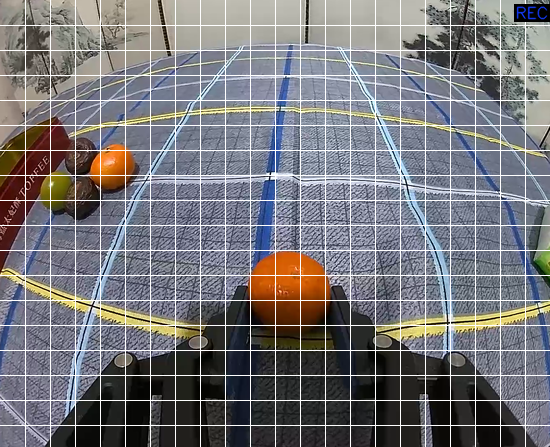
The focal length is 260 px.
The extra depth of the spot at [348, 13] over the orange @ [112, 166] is 40 centimeters.
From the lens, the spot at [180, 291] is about 13 centimeters away.
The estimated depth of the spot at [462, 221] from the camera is 15 centimeters.
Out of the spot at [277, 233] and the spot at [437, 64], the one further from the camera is the spot at [437, 64].
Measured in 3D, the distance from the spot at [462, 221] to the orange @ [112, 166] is 27 centimeters.
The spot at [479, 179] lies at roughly 18 centimeters from the camera.
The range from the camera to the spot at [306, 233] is 15 centimeters.
